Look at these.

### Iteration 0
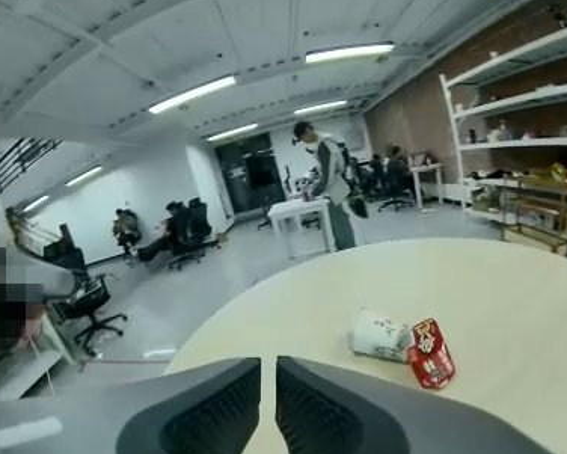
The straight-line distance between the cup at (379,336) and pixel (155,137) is 5.70 meters.

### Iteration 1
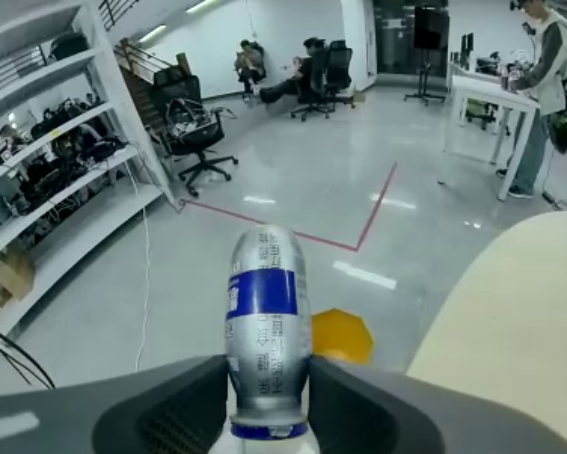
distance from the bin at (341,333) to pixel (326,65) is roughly 3.62 meters

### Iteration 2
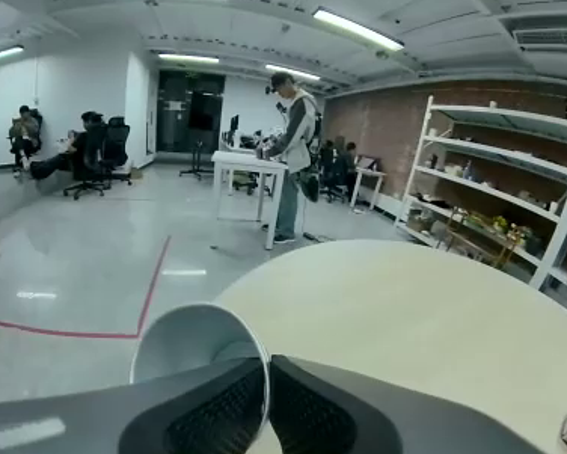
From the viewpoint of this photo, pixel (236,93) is 5.42 meters away.
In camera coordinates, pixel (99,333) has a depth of 0.86 meters.
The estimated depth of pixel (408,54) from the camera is 3.20 meters.
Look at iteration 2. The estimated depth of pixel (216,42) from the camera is 3.96 meters.
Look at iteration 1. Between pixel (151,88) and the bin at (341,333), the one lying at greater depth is pixel (151,88).
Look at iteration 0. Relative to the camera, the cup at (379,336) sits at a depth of 0.30 meters.
